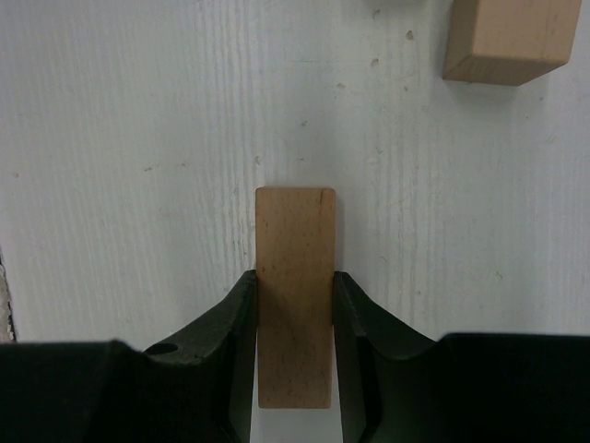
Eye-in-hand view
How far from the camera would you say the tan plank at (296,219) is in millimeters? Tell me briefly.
The tan plank at (296,219) sits about 134 millimetres away.

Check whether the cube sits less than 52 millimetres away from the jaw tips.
no

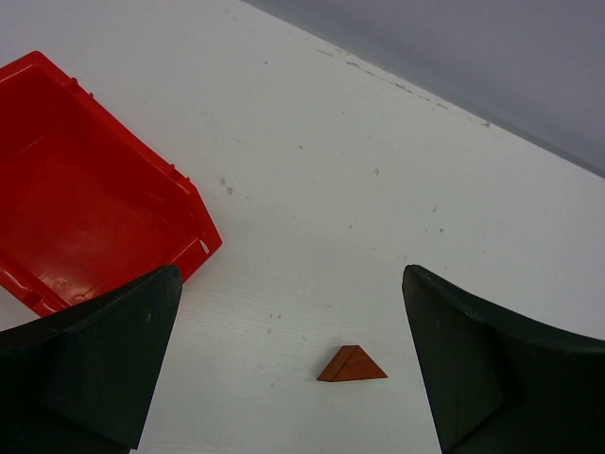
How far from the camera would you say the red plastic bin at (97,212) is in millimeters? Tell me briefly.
The red plastic bin sits about 305 millimetres away.

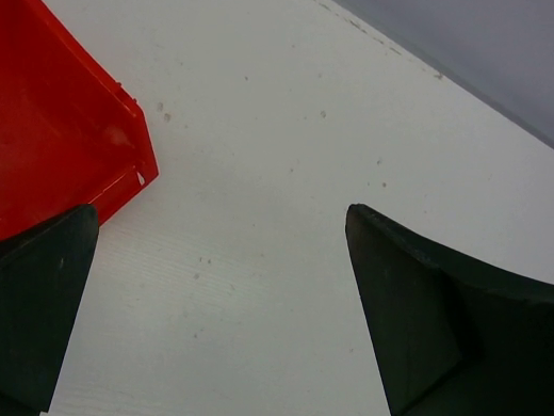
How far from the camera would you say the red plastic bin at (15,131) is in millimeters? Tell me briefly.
The red plastic bin sits about 302 millimetres away.

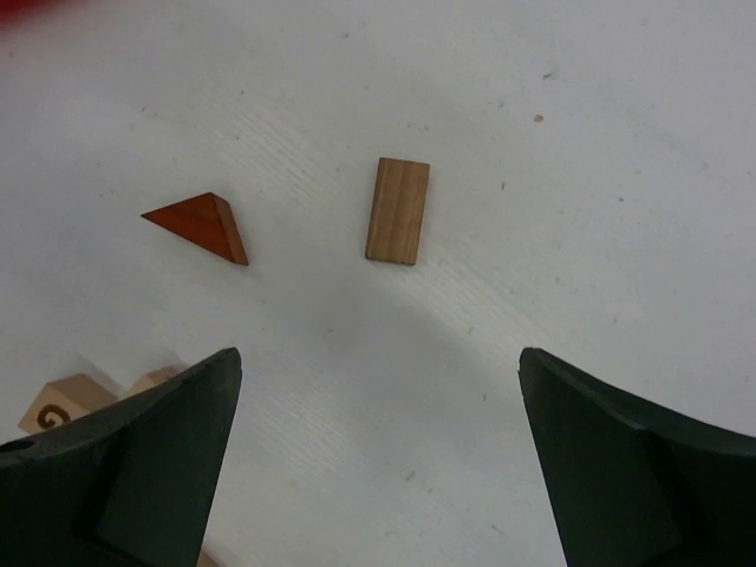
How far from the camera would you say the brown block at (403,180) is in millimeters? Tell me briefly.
The brown block at (403,180) sits about 267 millimetres away.

